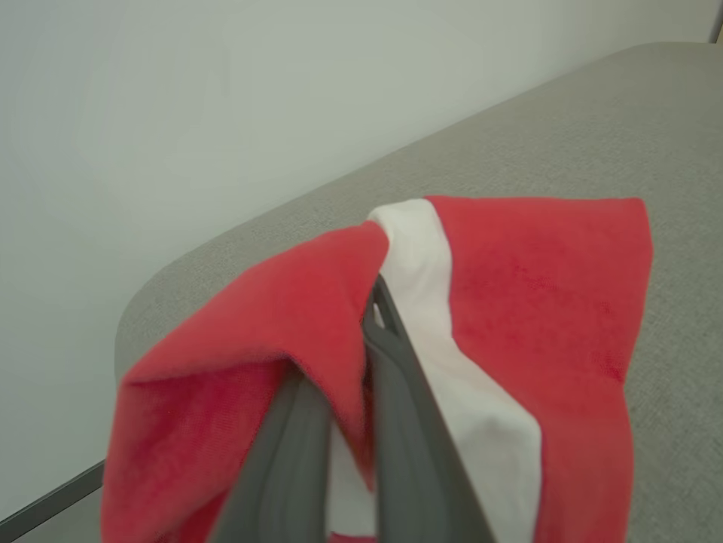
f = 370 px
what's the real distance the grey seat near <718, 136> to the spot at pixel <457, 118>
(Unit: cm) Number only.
29.3
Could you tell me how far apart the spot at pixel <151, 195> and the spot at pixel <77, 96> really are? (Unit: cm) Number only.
11.2
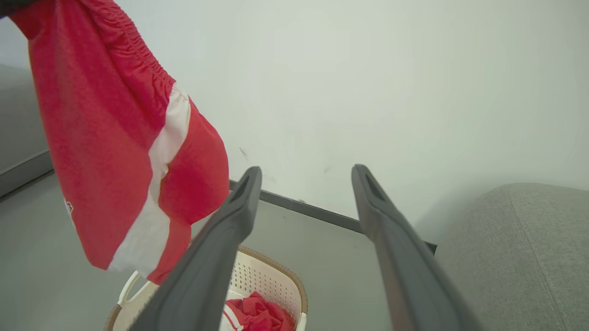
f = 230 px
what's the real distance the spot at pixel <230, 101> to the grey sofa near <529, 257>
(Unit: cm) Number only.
61.7
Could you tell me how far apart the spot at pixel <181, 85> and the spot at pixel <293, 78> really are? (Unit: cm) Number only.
34.1
